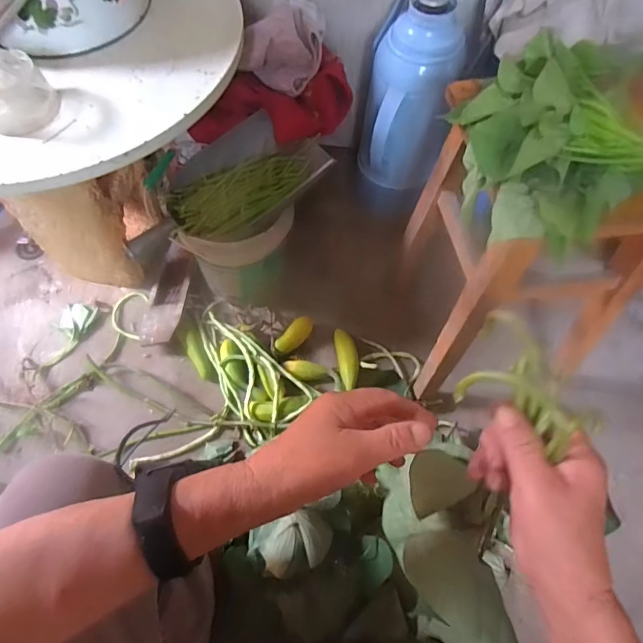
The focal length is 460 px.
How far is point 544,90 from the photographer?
471 mm

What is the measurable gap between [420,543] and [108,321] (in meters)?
0.734

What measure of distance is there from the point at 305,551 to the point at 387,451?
0.348 metres

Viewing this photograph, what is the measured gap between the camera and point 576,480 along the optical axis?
0.295 metres

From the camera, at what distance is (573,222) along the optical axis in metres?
0.460

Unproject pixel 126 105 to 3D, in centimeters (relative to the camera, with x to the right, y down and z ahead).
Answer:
(-25.9, -28.0, 58.0)

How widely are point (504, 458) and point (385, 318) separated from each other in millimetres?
649

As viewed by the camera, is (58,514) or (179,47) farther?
(179,47)

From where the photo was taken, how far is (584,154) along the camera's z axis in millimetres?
479

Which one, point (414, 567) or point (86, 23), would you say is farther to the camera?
point (86, 23)

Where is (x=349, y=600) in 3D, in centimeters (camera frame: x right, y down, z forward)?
(3.3, 37.6, 60.9)

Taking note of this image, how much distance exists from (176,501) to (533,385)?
0.807 feet

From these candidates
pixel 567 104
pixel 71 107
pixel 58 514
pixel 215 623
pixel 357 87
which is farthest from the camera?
pixel 357 87

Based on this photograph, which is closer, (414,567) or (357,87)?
(414,567)

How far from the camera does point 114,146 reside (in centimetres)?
54.3

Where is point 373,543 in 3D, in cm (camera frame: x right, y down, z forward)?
(6.4, 29.6, 60.5)

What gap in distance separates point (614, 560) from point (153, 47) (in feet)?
3.365

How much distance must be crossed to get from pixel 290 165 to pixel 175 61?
22.5 cm

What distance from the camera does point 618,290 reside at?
24.13 inches

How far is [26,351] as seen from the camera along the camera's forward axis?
832 millimetres

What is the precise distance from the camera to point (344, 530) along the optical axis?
60.8cm

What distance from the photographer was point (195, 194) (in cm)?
73.1

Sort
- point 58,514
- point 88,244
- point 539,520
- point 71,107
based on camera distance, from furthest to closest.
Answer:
point 88,244 > point 71,107 > point 539,520 > point 58,514
